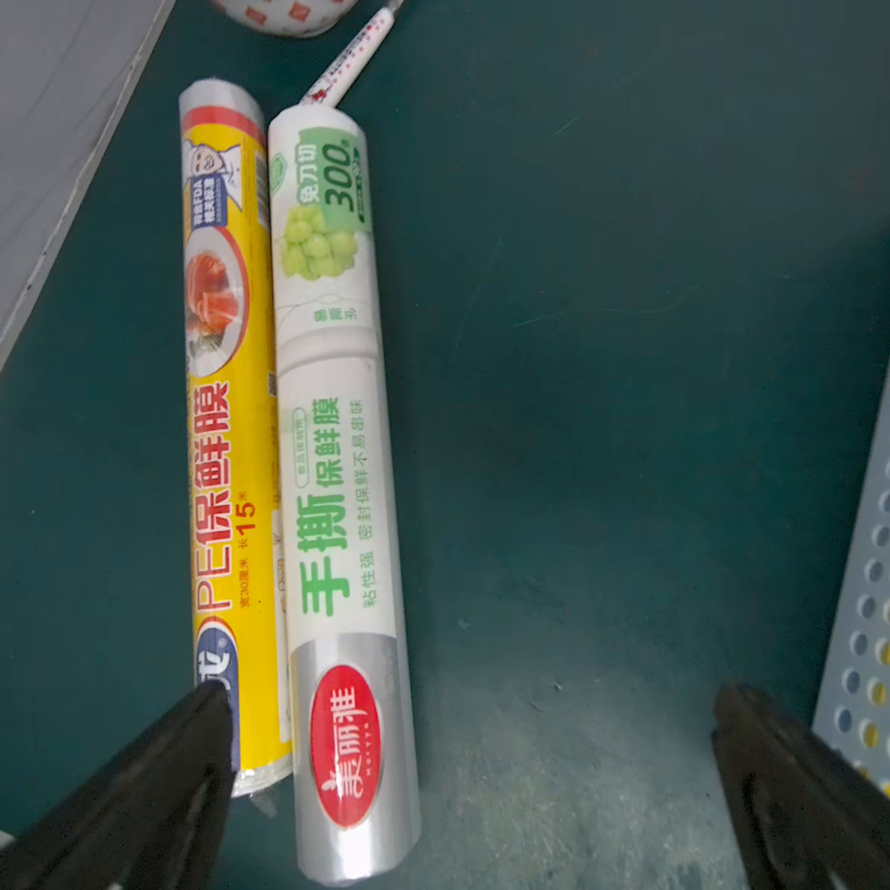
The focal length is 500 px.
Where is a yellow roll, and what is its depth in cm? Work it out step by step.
Pixel: (226, 432)
Endpoints: (218, 80), (245, 795)
Apparent size = √((245 − 218)² + (795 − 80)²) = 716 px
Actual size ≈ 30.2 cm
Distance from the camera = focal length × actual size ÷ apparent size = 500 × 30.2 ÷ 716 = 21.1 cm
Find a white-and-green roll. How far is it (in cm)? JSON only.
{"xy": [334, 461], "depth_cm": 19.9}
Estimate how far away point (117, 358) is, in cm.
26.2
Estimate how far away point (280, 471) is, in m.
0.22
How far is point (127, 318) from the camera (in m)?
0.27
